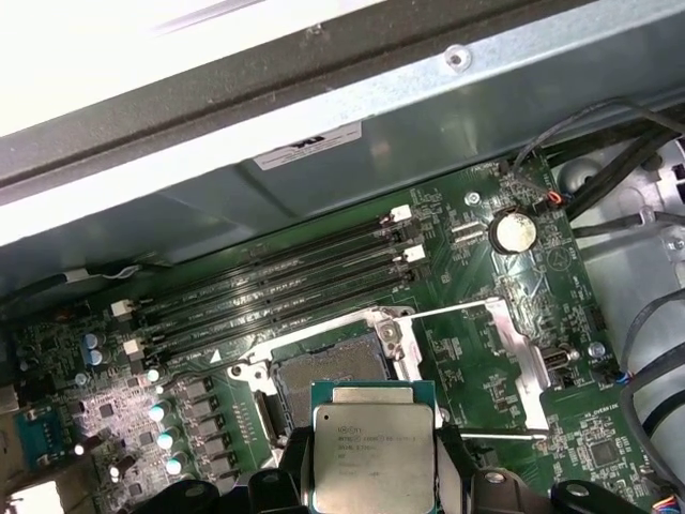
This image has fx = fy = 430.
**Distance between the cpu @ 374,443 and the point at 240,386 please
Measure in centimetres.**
10.1 centimeters

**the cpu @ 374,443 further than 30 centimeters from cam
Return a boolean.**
false

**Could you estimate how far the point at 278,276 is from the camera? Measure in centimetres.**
22.4 centimeters

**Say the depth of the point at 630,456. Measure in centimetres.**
21.6 centimeters

